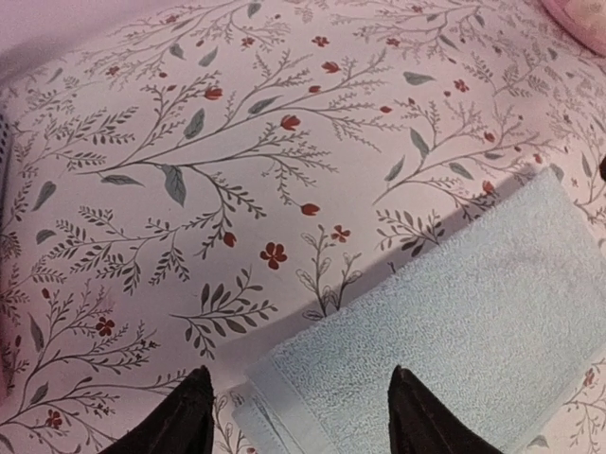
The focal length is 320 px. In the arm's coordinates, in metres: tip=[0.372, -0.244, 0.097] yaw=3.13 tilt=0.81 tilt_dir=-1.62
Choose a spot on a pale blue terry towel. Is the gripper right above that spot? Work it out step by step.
Pale blue terry towel: at (495, 317)
Going straight down, the gripper lands at: (295, 366)
Error right in the picture: about 0.136 m
Error up in the picture: about 0.022 m
Picture right, in the arm's axes = (cos(yaw), sin(yaw)) = (cos(3.13), sin(3.13)) = (-1.000, 0.012)
Picture up, in the arm's axes = (-sin(yaw), cos(yaw)) = (-0.012, -1.000)
Move = error right * picture right + error up * picture up = 0.136 * (-1.000, 0.012) + 0.022 * (-0.012, -1.000) = (-0.136, -0.020) m
Target = tip + move = (0.372, -0.244) + (-0.136, -0.020) = (0.236, -0.264) m
Distance to move = sqrt((-0.136)^2 + (-0.020)^2) = 0.137 m
Lined up (within 0.02 m)? 0.137 >= 0.02, so no
